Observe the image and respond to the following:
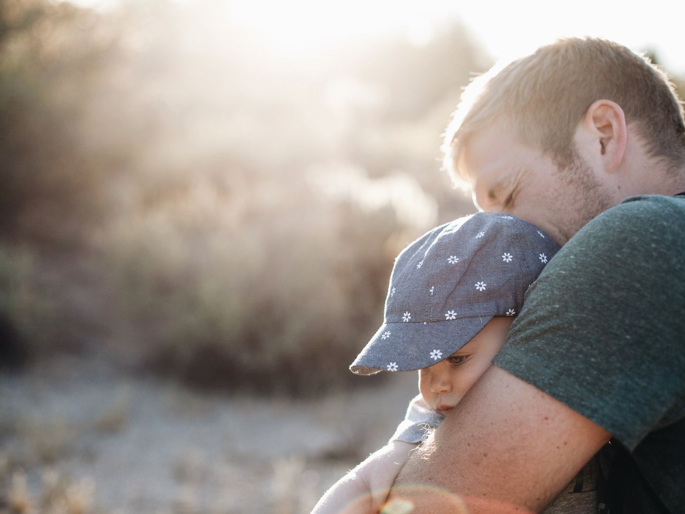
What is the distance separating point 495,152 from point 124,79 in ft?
33.0

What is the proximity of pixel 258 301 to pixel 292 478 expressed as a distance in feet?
7.69

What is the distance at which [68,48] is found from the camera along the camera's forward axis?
915 cm

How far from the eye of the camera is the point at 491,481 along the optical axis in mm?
1053

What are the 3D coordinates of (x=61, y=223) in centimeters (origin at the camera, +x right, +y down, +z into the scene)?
(-389, -46, 794)

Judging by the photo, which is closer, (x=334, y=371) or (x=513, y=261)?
(x=513, y=261)

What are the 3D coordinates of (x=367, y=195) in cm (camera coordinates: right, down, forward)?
(35, -85, 773)

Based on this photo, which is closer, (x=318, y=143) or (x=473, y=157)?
(x=473, y=157)

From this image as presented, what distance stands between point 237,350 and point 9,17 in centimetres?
673

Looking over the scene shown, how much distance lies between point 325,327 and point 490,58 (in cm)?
2882

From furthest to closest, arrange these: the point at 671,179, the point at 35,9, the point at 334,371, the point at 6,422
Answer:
the point at 35,9 → the point at 334,371 → the point at 6,422 → the point at 671,179

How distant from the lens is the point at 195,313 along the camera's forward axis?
20.1 ft

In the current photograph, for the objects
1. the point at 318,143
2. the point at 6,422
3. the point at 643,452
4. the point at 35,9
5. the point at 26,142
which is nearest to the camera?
the point at 643,452

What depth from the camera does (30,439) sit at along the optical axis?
4.42 m

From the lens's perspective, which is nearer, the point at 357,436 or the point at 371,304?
the point at 357,436

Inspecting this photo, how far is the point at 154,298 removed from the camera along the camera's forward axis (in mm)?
6358

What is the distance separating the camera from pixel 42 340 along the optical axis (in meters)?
5.98

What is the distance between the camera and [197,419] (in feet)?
17.4

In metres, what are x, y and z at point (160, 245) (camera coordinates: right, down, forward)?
(-2.08, -0.13, 6.50)

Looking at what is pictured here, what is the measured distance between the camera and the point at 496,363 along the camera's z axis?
3.56 ft

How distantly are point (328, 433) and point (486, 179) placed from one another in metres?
3.98

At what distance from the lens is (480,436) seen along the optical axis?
1.07 m

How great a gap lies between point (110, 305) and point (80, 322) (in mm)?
380
